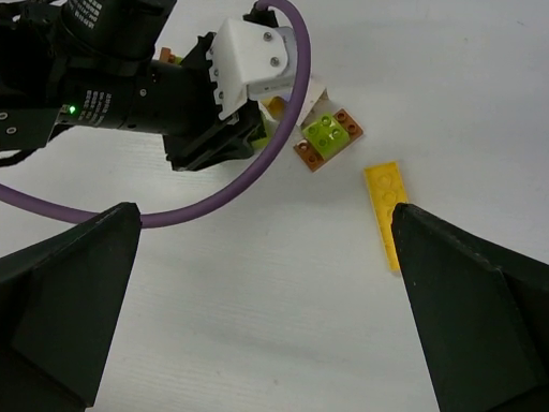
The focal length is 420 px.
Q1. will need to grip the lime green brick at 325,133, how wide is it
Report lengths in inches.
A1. 1.3

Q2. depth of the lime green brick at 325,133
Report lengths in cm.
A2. 39.4

